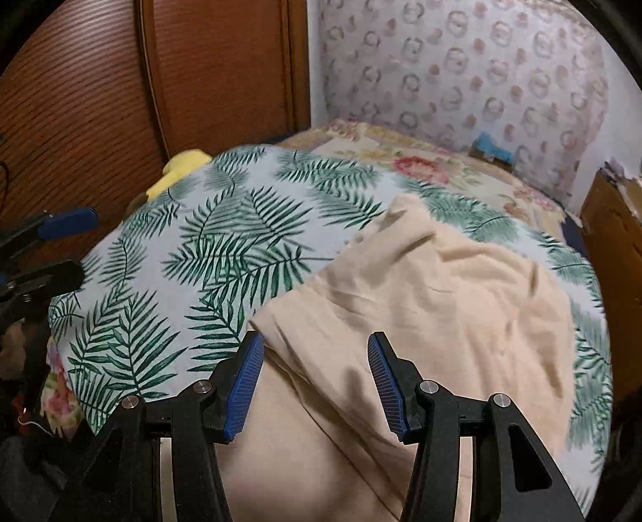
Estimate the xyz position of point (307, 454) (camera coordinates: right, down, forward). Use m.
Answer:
(-0.007, 0.104, 0.112)

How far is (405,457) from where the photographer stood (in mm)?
97

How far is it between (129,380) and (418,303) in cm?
22.4

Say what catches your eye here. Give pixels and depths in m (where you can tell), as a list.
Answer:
- wooden wardrobe [109,93]
- garment [442,305]: 0.153 m

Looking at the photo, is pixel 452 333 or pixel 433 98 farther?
pixel 433 98

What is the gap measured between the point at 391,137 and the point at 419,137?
0.729 m

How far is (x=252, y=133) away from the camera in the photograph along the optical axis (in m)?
1.046

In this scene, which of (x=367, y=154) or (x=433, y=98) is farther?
(x=433, y=98)

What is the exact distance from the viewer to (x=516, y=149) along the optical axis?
1.300m

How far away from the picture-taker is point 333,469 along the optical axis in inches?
4.14

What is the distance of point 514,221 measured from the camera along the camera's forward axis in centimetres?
27.1

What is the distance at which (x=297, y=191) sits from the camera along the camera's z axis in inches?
12.35

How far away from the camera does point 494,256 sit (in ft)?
0.639

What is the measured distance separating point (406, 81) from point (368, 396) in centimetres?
202.5

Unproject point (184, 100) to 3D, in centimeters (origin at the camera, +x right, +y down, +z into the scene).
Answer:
(-47.4, -57.0, 69.0)

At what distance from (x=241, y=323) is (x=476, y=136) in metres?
1.948

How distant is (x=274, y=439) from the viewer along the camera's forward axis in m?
0.120

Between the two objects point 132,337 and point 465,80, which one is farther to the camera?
point 465,80
